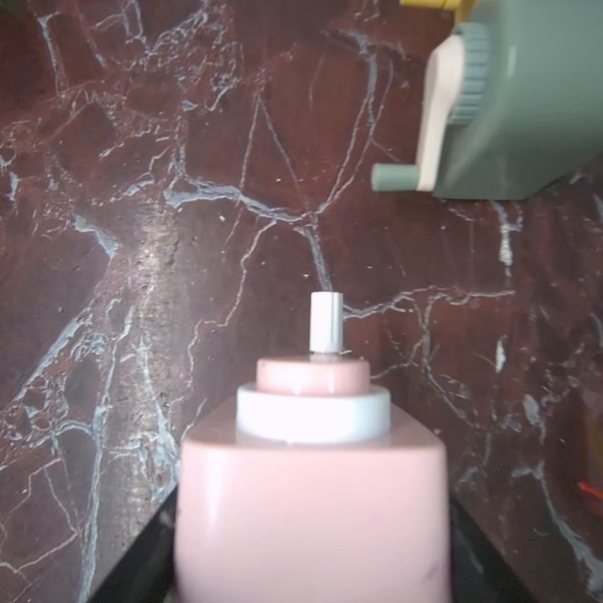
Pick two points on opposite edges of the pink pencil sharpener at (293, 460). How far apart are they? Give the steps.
True size ≈ 4.9 cm
Endpoints: (180, 460), (446, 460)
Size in the image = 446 − 180 = 266 px
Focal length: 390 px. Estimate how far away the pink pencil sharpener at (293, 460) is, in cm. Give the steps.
Depth = focal length × true size / size in the image = 390 × 4.9 / 266 = 7.2 cm
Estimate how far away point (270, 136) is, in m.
0.214
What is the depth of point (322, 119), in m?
0.215
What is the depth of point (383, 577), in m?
0.065
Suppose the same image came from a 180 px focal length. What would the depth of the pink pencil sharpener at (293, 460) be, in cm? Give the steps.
Depth = focal length × true size / size in the image = 180 × 4.9 / 266 = 3.3 cm
